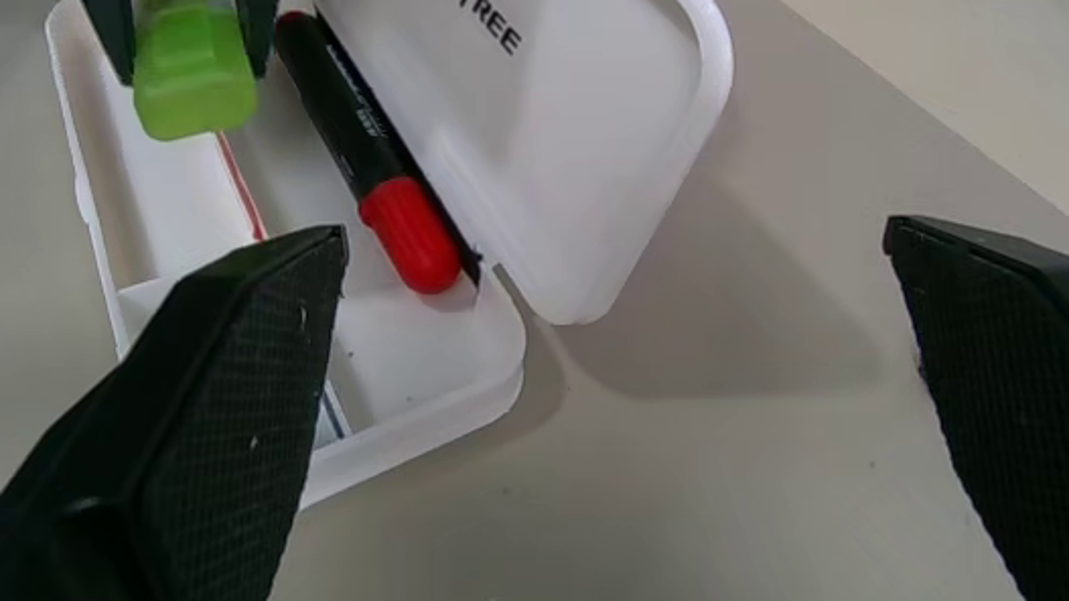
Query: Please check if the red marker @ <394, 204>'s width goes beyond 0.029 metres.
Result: No.
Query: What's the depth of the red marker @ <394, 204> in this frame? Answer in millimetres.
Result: 210 millimetres.
